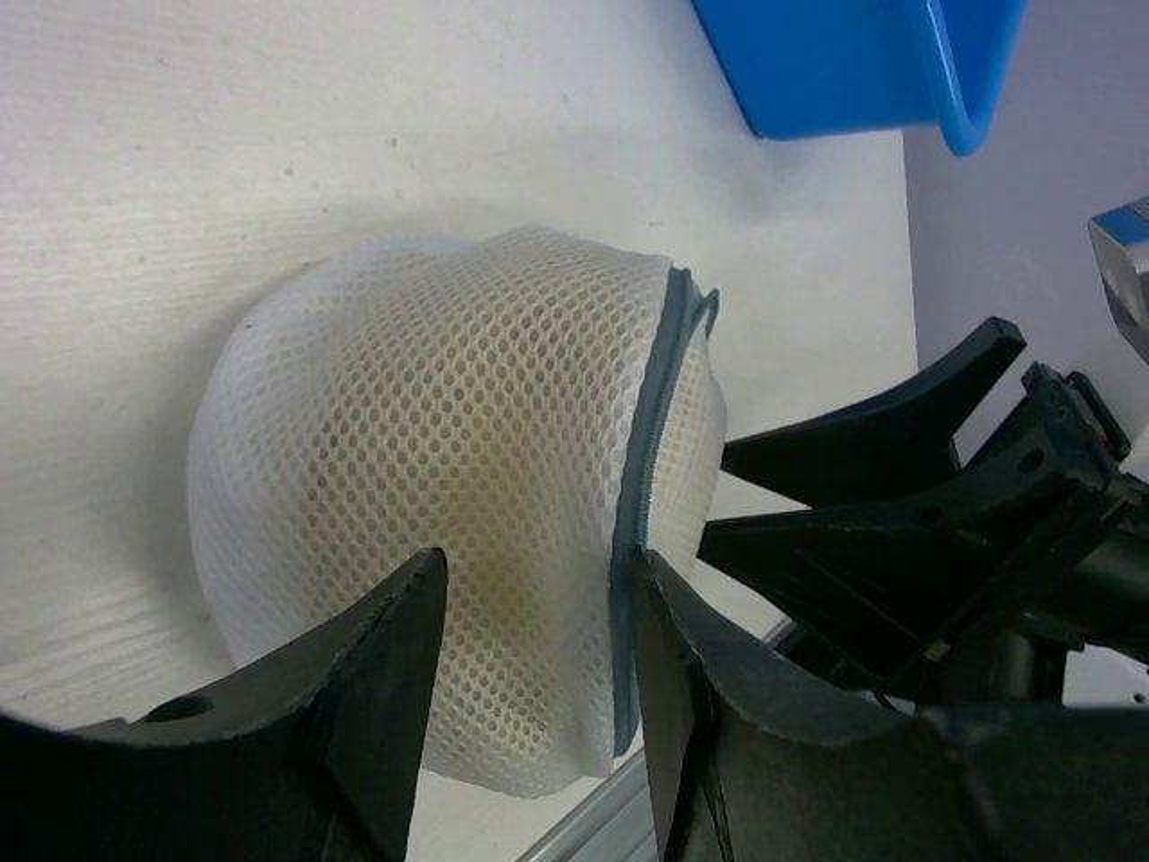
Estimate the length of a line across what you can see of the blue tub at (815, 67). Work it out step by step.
True span ≈ 15.9 cm
Edges: (727, 78), (1002, 78)
Span in pixels = 1002 − 727 = 275 px
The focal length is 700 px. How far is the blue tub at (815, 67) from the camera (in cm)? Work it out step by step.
Distance = focal length × true span / span in pixels = 700 × 15.9 / 275 = 40.5 cm
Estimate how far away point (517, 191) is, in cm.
30.1
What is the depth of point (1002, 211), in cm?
64.6
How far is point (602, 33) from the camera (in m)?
0.34
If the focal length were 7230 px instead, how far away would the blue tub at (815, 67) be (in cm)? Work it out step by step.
Distance = focal length × true span / span in pixels = 7230 × 15.9 / 275 = 418.0 cm
